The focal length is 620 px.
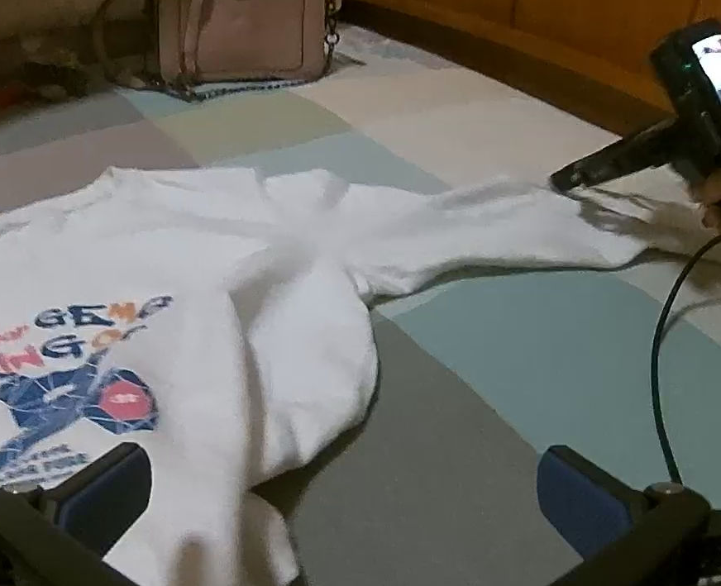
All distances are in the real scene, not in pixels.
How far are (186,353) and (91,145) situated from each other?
35.9cm

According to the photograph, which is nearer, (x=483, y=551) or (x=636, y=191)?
(x=483, y=551)

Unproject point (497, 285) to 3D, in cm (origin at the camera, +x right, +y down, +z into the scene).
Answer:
(9.3, -0.5, 41.2)

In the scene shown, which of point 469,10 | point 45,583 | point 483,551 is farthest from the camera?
point 469,10

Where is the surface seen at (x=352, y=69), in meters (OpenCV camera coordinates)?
(-0.009, -0.293, 0.777)

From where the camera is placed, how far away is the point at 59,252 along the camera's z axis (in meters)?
0.379

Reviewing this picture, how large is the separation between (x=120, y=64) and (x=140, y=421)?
24.84 inches

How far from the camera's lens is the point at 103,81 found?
0.670 meters

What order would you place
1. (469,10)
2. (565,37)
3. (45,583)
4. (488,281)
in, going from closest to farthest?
(45,583) < (488,281) < (565,37) < (469,10)

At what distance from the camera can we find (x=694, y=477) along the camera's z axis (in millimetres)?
289

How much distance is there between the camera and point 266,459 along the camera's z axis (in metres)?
0.239

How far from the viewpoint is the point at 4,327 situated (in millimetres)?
320

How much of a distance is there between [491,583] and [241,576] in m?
0.114

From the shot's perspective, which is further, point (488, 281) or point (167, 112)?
point (167, 112)

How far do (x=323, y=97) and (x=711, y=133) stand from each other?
437mm

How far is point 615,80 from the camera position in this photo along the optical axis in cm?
70.1

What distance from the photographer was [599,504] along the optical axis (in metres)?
0.104

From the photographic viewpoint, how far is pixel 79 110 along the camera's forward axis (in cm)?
59.6

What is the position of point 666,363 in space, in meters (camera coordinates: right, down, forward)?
(0.197, 0.044, 0.362)

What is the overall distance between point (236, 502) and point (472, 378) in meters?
0.179

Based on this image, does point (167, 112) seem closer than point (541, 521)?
No

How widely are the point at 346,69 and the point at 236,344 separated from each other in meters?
0.598

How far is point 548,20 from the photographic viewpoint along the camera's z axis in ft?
2.501
